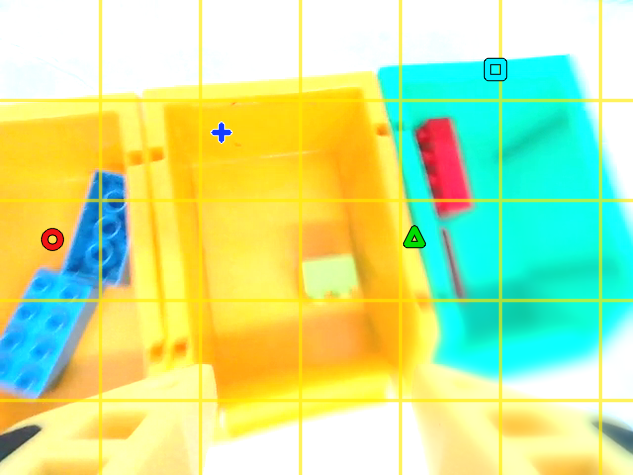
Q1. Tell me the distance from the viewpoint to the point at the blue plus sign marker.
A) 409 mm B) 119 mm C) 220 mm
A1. C

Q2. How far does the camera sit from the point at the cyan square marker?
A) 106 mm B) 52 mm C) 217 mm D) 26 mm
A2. C

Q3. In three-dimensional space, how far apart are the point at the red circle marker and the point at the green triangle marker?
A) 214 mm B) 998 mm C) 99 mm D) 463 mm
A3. A

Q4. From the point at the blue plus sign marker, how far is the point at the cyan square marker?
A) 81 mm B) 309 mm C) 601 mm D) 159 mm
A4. D

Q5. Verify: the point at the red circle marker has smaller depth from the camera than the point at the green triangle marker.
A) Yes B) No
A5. B

